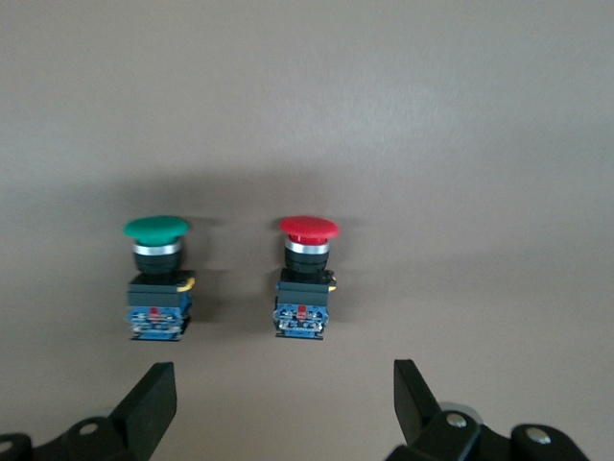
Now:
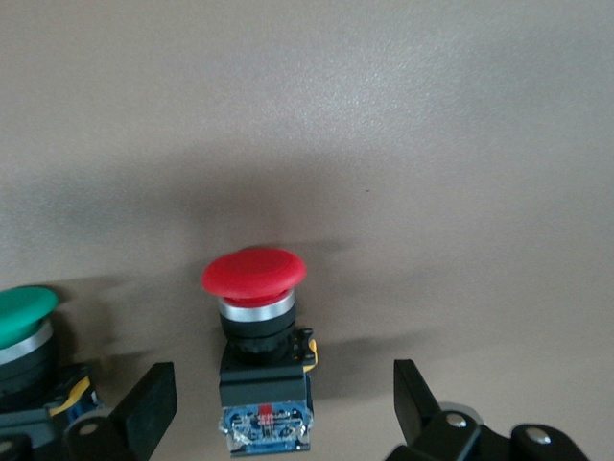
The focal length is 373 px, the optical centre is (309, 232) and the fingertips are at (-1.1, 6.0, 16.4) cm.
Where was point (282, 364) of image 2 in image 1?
[316, 283]
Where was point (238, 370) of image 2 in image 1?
[290, 281]
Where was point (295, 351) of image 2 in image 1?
[323, 279]
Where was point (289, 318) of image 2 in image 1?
[324, 257]
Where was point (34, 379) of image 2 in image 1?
[169, 270]
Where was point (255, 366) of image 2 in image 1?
[300, 281]
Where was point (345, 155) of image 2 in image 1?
[370, 170]
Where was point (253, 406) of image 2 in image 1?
[295, 305]
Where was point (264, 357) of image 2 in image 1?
[306, 277]
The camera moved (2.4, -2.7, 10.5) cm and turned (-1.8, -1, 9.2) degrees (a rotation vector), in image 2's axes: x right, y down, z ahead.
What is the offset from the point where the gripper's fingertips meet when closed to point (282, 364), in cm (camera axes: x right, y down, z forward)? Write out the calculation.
In image 1: (316, 283)
Lens distortion: small
Corrected for the turn = (316, 283) rotated by (1.8, 1, -9.2) degrees = (330, 269)
Shift in y = 269 − 364 = -95 px
Pixels from centre = 269 − 232 = 37 px
Depth = (focal length × move down − pixels from centre × move ahead) ÷ shift = (373 × (-2.7) − 37 × 10.5) ÷ (-95) = (-1007.1 − 388.5) ÷ (-95) = -1395.6 ÷ (-95) = 14.7 cm
Right of the camera = (x − centre x) × depth ÷ focal length = (282 − 309) × 14.7 ÷ 373 = -1.1 cm
Down from the camera = (y − centre y) × depth ÷ focal length = (364 − 232) × 14.7 ÷ 373 = 5.2 cm
Offset = (right, down, depth) − fingertips = (-1.1, 5.2, 14.7) − (-1.1, 6.0, 16.4) = (0.0, -0.8, -1.7) cm
Between the fingers? yes
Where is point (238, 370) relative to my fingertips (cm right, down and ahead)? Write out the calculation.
In image 1: (290, 281)
Lens distortion: small
Corrected for the turn = (290, 281) rotated by (1.8, 1, -9.2) degrees = (304, 271)
Shift in y = 271 − 370 = -99 px
Pixels from centre = 271 − 232 = 39 px
Depth = (focal length × move down − pixels from centre × move ahead) ÷ shift = (373 × (-2.7) − 39 × 10.5) ÷ (-99) = (-1007.1 − 409.5) ÷ (-99) = -1416.6 ÷ (-99) = 14.3 cm
Right of the camera = (x − centre x) × depth ÷ focal length = (238 − 309) × 14.3 ÷ 373 = -2.7 cm
Down from the camera = (y − centre y) × depth ÷ focal length = (370 − 232) × 14.3 ÷ 373 = 5.3 cm
Offset = (right, down, depth) − fingertips = (-2.7, 5.3, 14.3) − (-1.1, 6.0, 16.4) = (-1.6, -0.7, -2.1) cm
Between the fingers? yes
